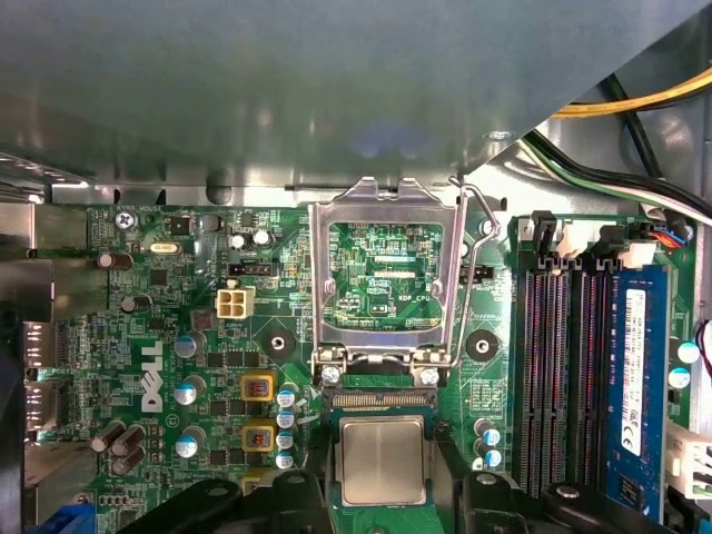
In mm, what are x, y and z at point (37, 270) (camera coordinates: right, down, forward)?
(-94, 0, 129)

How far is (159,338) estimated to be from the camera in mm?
161

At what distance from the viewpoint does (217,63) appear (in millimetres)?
62

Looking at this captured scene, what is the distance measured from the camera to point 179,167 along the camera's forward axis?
0.438 ft

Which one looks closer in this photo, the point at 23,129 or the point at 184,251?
the point at 23,129

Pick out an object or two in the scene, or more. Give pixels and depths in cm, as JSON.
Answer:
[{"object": "cpu", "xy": [381, 458], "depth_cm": 15.5}, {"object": "socket", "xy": [378, 398], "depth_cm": 15.8}, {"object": "blue memory module", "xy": [634, 379], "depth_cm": 14.2}]

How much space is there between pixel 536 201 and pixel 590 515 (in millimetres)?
113

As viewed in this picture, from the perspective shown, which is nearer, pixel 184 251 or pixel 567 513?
pixel 567 513

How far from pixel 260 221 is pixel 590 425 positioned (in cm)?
14.1

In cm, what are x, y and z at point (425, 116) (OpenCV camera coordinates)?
(1.3, -3.0, 8.4)

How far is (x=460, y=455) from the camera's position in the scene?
131mm

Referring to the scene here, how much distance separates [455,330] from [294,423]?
68 millimetres

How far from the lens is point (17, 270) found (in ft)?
0.418

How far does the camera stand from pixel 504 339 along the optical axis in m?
0.164

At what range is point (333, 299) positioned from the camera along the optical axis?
0.532ft

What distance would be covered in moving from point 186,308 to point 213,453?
5.4 centimetres

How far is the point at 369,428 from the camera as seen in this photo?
6.11 inches

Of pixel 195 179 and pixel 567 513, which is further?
pixel 195 179
